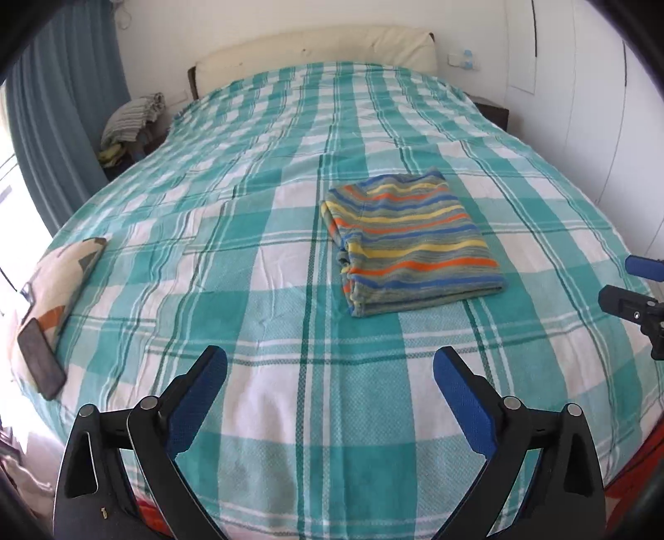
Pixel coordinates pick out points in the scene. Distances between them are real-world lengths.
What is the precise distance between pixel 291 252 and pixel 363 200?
0.14m

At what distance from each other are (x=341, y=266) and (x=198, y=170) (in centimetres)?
59.3

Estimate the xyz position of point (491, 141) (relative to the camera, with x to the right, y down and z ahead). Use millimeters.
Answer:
(457, -375, 539)

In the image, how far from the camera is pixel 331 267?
31.1 cm

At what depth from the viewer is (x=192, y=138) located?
3.495 ft

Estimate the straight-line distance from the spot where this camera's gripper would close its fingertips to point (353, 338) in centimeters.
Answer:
11.8

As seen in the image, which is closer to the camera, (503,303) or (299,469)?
(299,469)

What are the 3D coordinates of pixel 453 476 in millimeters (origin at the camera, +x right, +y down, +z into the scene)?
(103, 164, 142)

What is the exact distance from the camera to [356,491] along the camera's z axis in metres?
0.15

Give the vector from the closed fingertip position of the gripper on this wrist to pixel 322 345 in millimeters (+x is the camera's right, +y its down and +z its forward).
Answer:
(-5, 33, 112)

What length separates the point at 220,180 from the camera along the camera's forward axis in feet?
1.77

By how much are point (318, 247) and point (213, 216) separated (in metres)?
0.22

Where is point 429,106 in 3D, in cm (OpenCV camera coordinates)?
(45.1, -75.4, 89.4)

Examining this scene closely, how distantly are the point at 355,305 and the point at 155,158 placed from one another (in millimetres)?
1315

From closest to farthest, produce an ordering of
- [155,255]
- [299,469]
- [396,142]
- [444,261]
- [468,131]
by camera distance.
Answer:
[299,469] < [444,261] < [155,255] < [396,142] < [468,131]

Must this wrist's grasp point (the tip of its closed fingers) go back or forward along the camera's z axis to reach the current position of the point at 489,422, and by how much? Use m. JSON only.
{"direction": "back", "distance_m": 0.071}

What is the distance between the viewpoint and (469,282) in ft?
0.81

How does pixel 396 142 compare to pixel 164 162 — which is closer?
pixel 396 142

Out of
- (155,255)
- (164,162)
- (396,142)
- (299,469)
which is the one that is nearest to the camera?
(299,469)

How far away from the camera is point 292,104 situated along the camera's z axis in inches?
41.34

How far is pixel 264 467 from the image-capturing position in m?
0.17

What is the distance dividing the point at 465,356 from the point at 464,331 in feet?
0.09

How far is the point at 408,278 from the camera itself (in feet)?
0.85

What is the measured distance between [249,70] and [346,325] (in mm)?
1757

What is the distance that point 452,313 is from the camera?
0.24 m

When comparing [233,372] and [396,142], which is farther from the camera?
[396,142]

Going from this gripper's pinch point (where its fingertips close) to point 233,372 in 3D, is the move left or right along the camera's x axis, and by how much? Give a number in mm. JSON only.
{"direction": "left", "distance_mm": 94}
